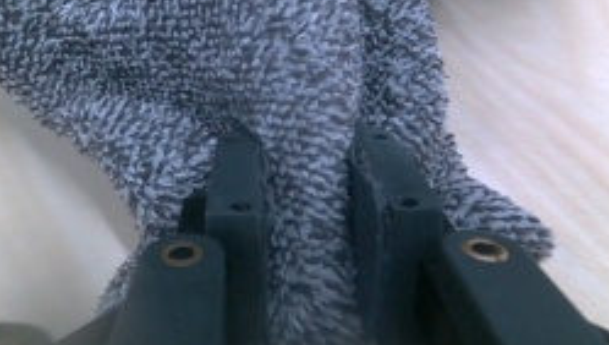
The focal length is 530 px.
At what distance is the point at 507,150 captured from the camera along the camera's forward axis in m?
0.136

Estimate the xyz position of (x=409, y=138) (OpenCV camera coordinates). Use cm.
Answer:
(1.9, -0.6, 9.8)

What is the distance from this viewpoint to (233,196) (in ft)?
0.238

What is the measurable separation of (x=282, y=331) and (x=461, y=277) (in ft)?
0.102

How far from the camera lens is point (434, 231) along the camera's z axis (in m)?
0.072

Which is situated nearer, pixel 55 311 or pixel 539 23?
pixel 55 311

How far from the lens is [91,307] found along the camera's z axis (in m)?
0.117

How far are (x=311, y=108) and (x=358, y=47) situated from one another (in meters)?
0.016

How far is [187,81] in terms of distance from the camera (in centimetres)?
9.1

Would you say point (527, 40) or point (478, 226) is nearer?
point (478, 226)

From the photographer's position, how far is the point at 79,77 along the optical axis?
9.2 centimetres

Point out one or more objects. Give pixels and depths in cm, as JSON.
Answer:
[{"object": "grey cloth", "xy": [140, 25], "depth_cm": 9.0}]

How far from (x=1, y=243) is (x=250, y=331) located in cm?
7.9

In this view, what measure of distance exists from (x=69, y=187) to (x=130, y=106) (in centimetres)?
4.4

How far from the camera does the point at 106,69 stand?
9.2cm

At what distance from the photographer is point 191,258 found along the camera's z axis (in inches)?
2.58

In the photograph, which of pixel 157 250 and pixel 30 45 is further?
pixel 30 45

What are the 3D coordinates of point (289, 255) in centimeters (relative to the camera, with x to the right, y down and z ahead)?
(-0.3, 1.3, 8.4)
